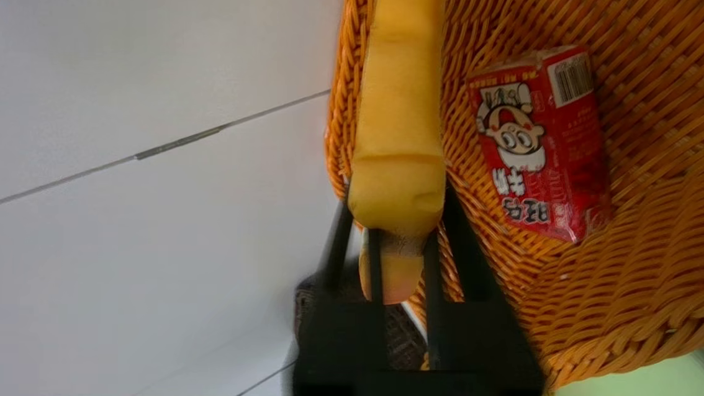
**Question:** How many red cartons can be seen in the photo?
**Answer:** Just one

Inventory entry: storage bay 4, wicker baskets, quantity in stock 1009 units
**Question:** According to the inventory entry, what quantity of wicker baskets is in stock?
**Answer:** The entry lists 1009 units in stock.

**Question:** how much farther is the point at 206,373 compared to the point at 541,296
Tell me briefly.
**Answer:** The gap is 40.9 centimeters.

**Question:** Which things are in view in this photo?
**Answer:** In view are a wicker basket, a red carton with a cartoon face on it, a long yellow object, dark gripper fingers, a dark object beside the basket and a pale tiled surface.

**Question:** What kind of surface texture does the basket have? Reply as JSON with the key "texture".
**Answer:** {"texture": "woven"}

